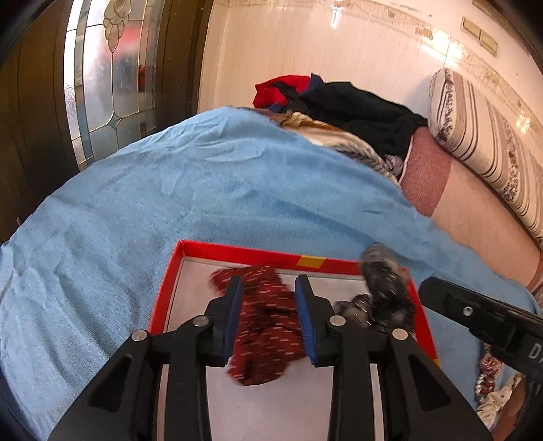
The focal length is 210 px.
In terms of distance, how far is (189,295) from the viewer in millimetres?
166

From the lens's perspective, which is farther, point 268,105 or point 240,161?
point 268,105

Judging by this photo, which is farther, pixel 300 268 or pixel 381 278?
pixel 300 268

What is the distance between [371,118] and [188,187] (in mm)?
508

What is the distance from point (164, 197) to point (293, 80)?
58.9 cm

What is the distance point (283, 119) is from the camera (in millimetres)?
447

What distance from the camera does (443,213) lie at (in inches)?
15.55

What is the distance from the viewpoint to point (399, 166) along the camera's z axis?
0.459 metres

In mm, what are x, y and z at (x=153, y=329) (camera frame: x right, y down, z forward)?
(-83, 73, 118)

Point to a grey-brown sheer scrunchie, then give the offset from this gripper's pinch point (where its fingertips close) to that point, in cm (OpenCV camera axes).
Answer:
[383,292], offset (8.6, 1.4, 0.6)

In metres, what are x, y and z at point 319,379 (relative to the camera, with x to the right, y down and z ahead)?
(0.041, 0.126, 0.135)

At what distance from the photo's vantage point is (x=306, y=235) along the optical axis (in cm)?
26.1

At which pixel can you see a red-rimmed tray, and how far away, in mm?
(237, 252), 186 mm

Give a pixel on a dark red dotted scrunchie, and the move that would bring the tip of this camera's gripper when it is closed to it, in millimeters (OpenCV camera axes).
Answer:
(268, 326), offset (-1, 35, 6)

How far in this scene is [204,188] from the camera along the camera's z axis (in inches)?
11.15

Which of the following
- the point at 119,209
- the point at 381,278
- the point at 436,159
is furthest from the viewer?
the point at 436,159

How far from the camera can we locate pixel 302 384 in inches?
5.17

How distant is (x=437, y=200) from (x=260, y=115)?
19.04 inches

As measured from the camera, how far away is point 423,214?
0.424m

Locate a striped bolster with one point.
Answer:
(481,136)

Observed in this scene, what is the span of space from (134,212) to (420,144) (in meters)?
0.634
